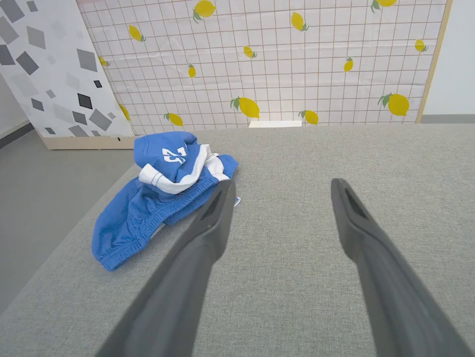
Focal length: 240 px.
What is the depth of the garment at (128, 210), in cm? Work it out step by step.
Real size ≈ 18.7 cm
Edge pixels: (91, 248), (198, 143)
Size in pixels = √((198 − 91)² + (248 − 143)²) = 150 px
Depth = focal length × real size ÷ size in pixels = 240 × 18.7 ÷ 150 = 29.9 cm
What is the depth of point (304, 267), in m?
0.24
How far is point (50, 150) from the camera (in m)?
1.28
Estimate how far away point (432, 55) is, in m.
0.81
